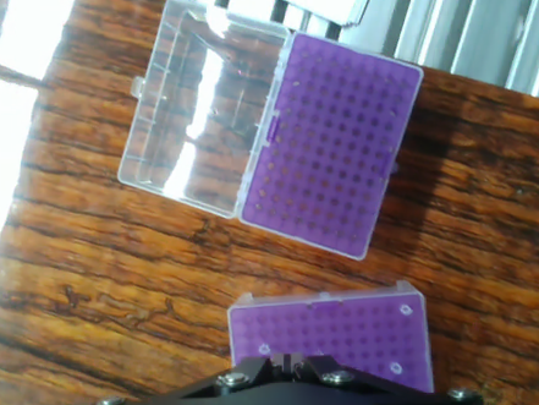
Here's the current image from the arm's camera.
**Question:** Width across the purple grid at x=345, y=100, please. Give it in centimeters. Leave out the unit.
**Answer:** 7.8

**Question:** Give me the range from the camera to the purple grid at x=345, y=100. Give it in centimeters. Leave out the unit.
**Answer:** 33.8

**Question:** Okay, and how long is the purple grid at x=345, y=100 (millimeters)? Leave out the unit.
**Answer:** 118

